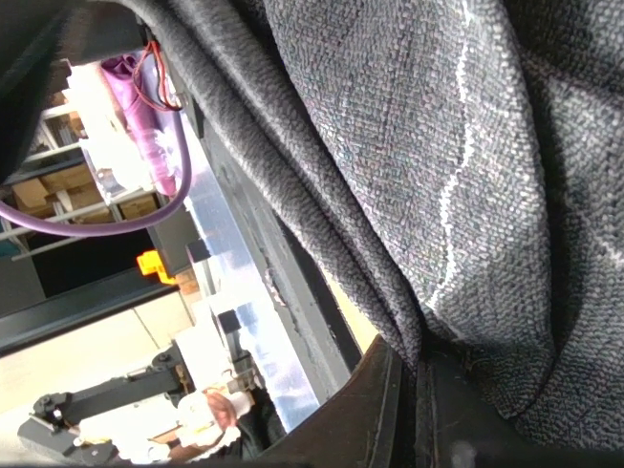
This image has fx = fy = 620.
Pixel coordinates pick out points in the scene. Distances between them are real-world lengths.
- dist pixel 39,127 to pixel 32,23: 33 millimetres.
- pixel 224,297 distance from lens: 936 millimetres.
- camera depth of pixel 564,102: 83 millimetres.
- pixel 224,297 to pixel 564,102 dist: 875 millimetres.
- pixel 239,81/pixel 39,127 closer to camera: Pixel 239,81.
